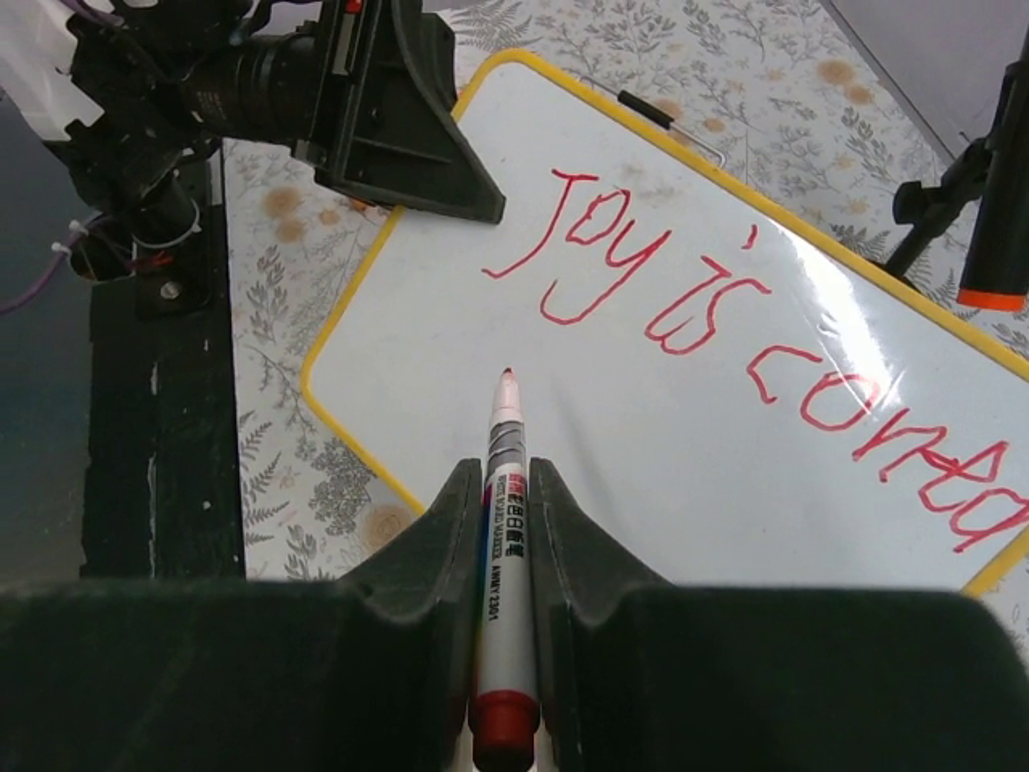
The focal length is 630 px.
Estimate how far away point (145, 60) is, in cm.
33.7
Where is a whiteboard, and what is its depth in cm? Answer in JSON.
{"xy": [762, 418], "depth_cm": 25.5}
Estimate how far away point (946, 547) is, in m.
0.23
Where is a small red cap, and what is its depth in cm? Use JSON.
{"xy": [508, 714], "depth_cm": 7.9}
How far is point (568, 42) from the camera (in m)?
0.72
